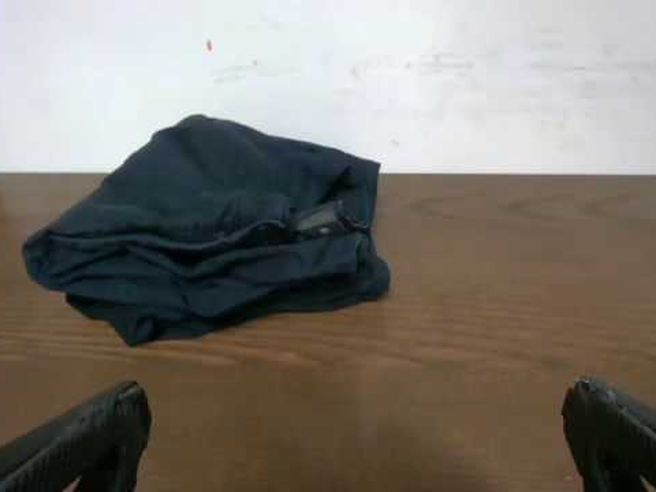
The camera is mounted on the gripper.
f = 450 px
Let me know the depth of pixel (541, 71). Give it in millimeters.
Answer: 520 mm
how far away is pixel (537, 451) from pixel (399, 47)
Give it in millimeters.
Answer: 450 mm
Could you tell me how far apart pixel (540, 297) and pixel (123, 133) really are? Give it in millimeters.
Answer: 558 mm
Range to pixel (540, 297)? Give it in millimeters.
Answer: 376 mm
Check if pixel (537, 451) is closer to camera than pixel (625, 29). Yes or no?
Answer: yes
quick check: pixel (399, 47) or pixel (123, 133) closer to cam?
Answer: pixel (399, 47)
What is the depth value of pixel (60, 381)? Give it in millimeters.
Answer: 325 mm
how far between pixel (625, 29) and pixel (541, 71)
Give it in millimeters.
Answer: 99 mm
